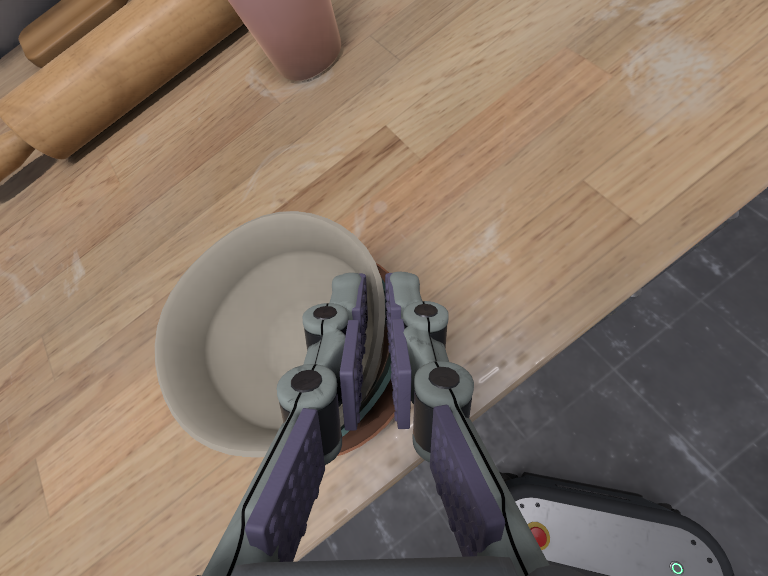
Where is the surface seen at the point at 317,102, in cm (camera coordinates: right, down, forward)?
(-5.3, -14.8, 29.6)

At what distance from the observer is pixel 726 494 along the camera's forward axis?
86.3cm

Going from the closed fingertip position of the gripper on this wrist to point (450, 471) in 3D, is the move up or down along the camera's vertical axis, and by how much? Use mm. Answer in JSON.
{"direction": "down", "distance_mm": 27}

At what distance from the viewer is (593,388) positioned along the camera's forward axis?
39.07 inches

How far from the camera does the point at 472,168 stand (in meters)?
0.246

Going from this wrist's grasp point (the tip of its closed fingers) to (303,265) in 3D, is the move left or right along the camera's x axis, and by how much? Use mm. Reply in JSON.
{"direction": "left", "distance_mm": 38}

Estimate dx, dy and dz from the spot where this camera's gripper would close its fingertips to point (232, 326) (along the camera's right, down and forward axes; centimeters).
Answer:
(-7.4, 0.8, 5.0)

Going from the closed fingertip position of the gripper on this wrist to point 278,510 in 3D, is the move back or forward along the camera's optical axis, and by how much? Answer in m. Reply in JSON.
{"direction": "back", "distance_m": 0.071}

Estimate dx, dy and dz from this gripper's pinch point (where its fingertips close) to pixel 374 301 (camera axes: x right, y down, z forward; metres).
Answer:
(-0.001, -0.006, 0.008)

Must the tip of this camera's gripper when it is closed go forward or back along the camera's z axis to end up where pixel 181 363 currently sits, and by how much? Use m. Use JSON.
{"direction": "forward", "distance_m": 0.026}

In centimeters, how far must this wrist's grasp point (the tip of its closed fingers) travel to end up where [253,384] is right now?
8.1

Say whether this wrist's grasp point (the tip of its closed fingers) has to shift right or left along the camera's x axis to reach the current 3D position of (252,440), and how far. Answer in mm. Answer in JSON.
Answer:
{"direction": "left", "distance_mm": 48}

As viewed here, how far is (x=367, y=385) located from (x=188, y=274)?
0.100 m

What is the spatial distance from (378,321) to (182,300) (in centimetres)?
9.5

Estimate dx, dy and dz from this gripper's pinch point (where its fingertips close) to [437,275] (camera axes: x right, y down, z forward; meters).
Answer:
(0.036, -0.019, 0.088)

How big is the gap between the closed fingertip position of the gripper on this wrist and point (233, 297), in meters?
0.090

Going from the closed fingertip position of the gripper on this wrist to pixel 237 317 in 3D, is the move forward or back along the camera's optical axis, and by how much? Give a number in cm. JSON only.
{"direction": "forward", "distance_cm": 5.2}

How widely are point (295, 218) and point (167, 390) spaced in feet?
0.295

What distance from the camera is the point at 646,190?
0.215 metres

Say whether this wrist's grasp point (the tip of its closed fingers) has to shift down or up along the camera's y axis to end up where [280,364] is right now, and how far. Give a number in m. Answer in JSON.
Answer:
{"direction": "down", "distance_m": 0.027}
